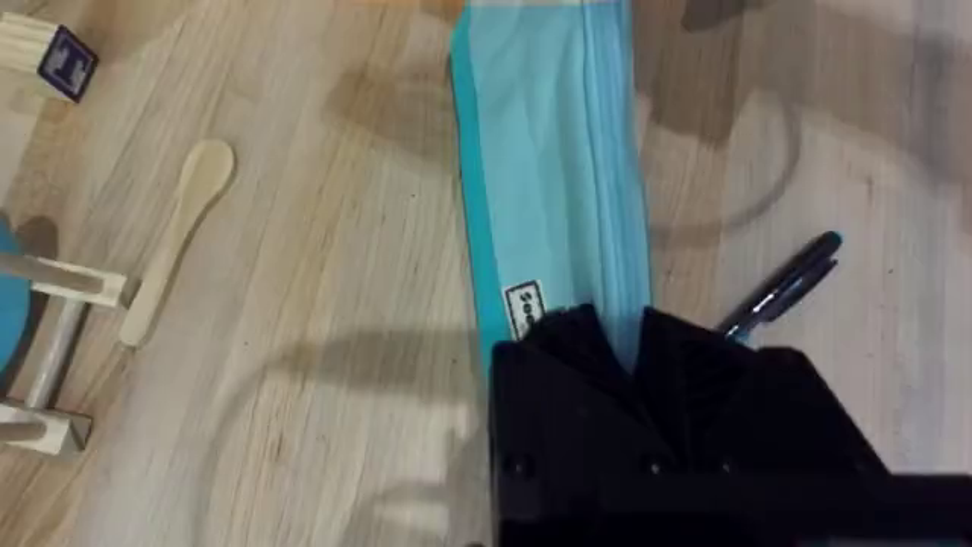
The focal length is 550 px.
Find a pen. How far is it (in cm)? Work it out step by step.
Pixel: (784, 283)
Endpoints: (772, 275), (796, 302)
Size in the image = sqrt((796 - 772)^2 + (302 - 275)^2) = 36 px
Actual size: about 1.7 cm
Distance from the camera = focal length * actual size / size in the image = 550 * 1.7 / 36 = 26.0 cm
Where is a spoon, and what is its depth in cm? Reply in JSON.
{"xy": [173, 231], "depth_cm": 28.0}
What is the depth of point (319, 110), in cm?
29.8
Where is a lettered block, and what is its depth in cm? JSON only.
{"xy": [61, 63], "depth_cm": 28.2}
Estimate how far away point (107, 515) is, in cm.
25.4
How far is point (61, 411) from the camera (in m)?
0.26
